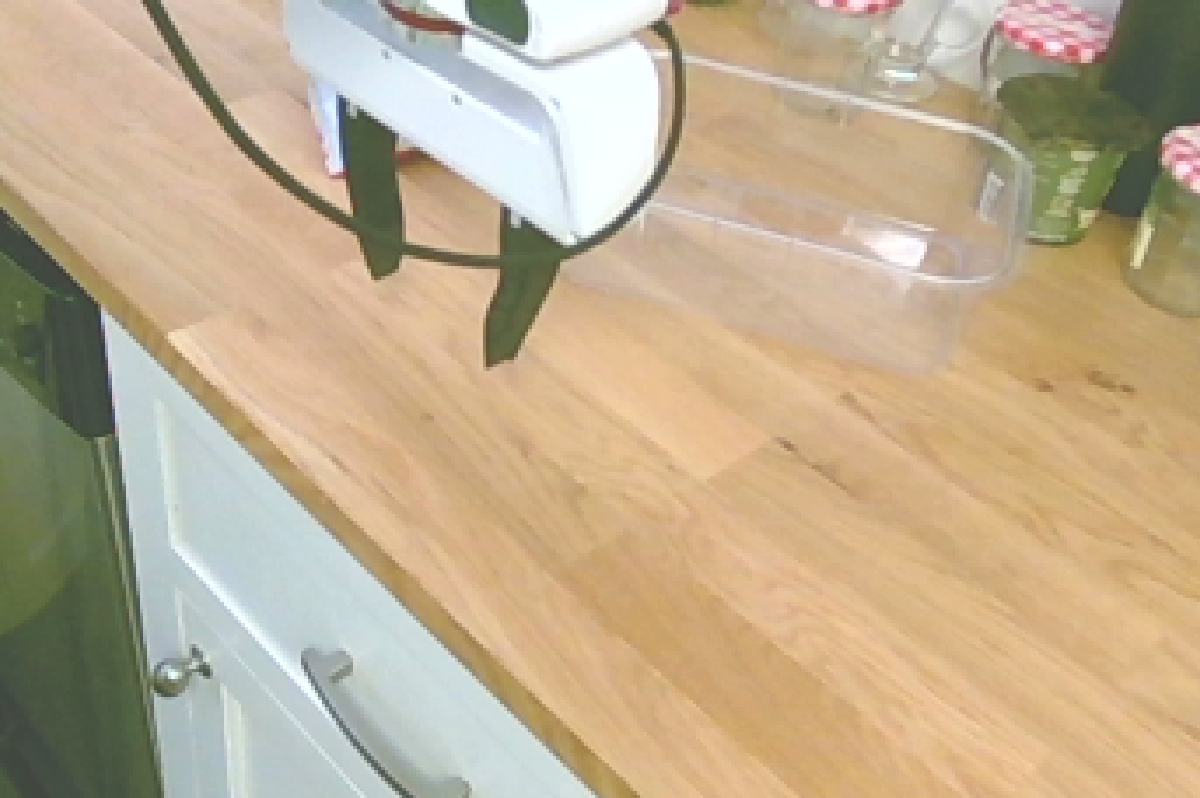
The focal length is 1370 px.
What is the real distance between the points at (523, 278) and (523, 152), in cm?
6.8
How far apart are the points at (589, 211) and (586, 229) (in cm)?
0.9
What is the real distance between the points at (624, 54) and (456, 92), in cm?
7.8
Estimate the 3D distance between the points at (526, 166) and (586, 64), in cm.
5.4
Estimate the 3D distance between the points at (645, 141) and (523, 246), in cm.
7.6
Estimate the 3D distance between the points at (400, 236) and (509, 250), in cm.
10.4
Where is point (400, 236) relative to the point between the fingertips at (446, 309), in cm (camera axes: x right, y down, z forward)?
-2.3, -3.6, 1.3
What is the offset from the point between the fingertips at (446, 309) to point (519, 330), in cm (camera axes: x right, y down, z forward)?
3.6, 1.0, -3.7
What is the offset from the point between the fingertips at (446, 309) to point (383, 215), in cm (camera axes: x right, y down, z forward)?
-2.9, -4.5, -0.3
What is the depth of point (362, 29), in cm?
58.1
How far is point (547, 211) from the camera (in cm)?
53.7
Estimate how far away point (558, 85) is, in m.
0.494
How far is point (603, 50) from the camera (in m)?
0.505
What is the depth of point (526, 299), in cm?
59.8
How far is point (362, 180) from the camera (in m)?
0.639
